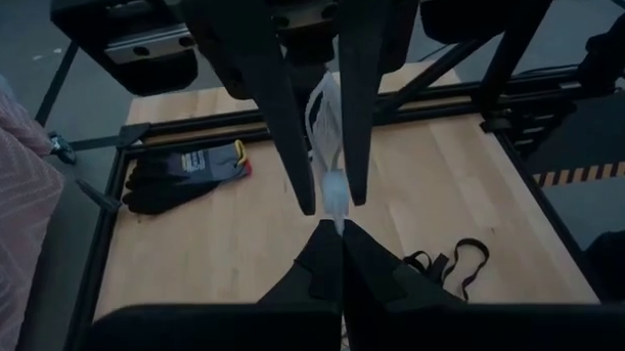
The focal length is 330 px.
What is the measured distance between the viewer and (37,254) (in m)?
1.140

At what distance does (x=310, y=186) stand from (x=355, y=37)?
0.168ft

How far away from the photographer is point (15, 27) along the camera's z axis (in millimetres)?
2388

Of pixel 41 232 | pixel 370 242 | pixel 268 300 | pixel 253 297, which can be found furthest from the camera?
pixel 41 232

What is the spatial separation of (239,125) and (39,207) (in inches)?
37.81

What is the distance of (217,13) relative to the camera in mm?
108

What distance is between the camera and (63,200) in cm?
140.6

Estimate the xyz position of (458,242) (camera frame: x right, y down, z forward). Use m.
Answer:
(0.230, 0.105, 0.520)

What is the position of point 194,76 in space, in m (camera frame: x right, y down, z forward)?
(-0.059, -0.050, 0.164)

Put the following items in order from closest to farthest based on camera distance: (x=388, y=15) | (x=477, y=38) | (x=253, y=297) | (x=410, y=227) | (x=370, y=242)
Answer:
(x=370, y=242)
(x=388, y=15)
(x=477, y=38)
(x=253, y=297)
(x=410, y=227)

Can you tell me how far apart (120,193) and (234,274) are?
0.273m

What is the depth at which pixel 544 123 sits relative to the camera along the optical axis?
0.728m

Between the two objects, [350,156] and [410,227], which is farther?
[410,227]

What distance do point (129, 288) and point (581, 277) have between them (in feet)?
2.206

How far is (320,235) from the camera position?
0.297ft

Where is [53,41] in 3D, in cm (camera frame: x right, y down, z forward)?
(-180.0, -93.2, 226.2)

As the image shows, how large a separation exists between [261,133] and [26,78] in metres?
2.239

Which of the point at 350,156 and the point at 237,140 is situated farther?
the point at 237,140

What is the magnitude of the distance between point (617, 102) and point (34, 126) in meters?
1.803

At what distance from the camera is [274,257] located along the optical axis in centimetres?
51.9

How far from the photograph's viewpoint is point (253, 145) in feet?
2.157

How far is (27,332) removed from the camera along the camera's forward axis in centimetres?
108.1
